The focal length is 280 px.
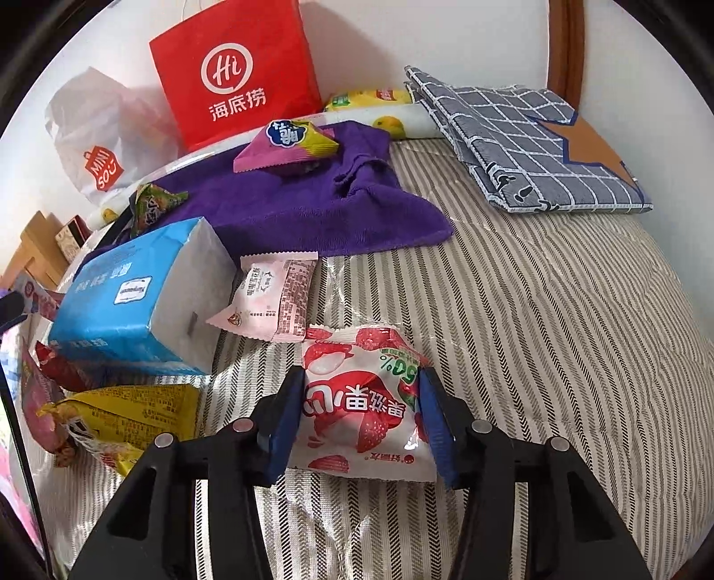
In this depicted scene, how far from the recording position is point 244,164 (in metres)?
0.217

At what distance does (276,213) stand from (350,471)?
0.147 m

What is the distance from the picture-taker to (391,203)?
17.0 centimetres

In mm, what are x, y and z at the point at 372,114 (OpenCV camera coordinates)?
(13, -239, 289)

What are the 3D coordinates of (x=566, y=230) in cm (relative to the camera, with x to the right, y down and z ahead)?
(17.2, -6.1, 17.9)

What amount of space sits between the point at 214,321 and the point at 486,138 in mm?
263

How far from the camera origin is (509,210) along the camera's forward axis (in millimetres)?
178

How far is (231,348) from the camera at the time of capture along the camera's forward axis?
0.147 metres

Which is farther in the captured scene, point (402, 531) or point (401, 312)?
point (401, 312)

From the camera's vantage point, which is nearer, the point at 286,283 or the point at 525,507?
the point at 525,507

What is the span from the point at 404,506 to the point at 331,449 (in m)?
0.041

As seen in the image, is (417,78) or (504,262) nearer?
(504,262)

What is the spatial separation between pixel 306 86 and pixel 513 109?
291 mm

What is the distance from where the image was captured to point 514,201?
0.176 m

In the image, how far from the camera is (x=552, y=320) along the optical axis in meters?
0.133

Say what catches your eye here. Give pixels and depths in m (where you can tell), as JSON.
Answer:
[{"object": "striped quilted bed", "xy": [558, 335], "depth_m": 0.127}, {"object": "purple-and-yellow pouch", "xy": [288, 145], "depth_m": 0.225}, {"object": "blue plastic-wrapped tissue pack", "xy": [134, 304], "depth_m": 0.100}, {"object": "purple terry towel", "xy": [286, 210]}, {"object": "pale pink sealed snack packet", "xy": [272, 304], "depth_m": 0.143}, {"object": "white-and-red strawberry-print plastic snack packet", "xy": [364, 402], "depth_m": 0.097}]

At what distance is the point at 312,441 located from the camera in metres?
0.093

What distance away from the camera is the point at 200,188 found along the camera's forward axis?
11.60 inches
